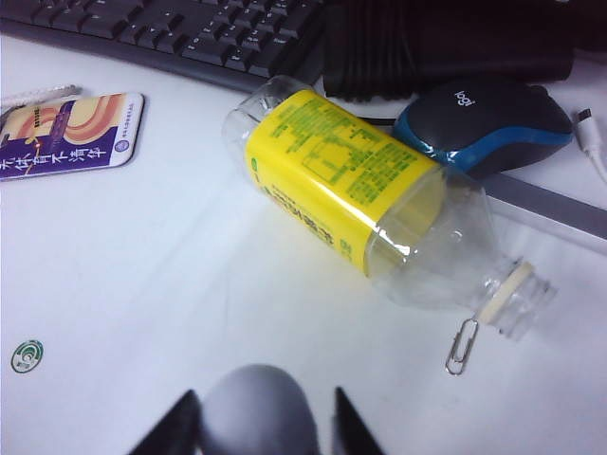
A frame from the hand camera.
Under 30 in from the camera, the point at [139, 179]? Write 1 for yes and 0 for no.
1
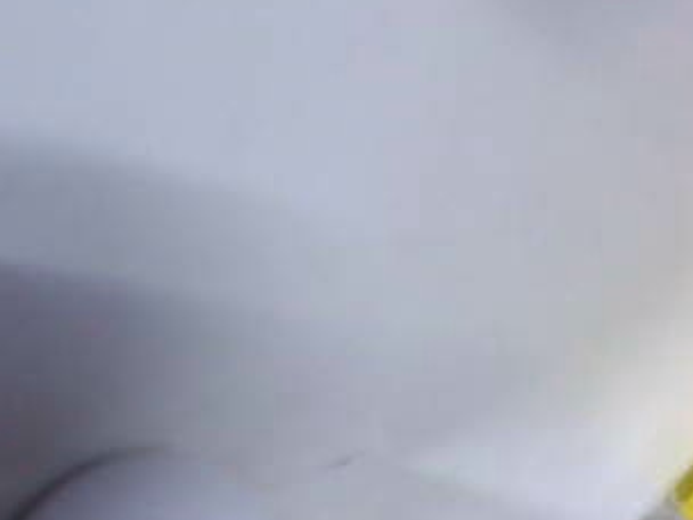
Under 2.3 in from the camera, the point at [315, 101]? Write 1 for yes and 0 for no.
0
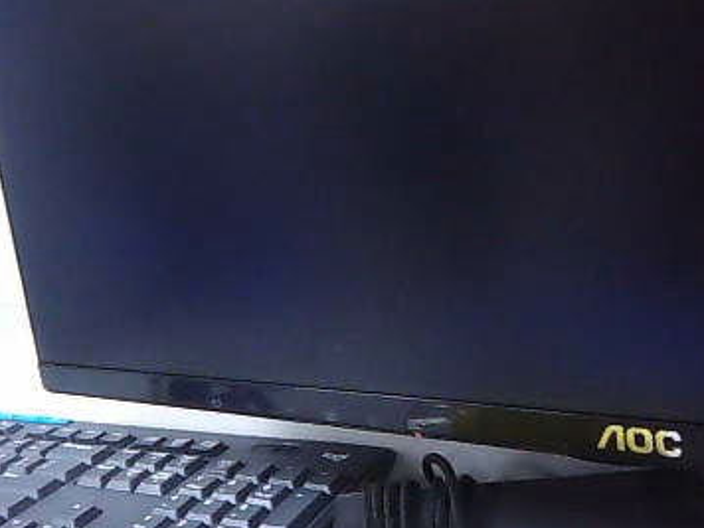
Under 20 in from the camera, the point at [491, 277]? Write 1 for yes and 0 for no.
1
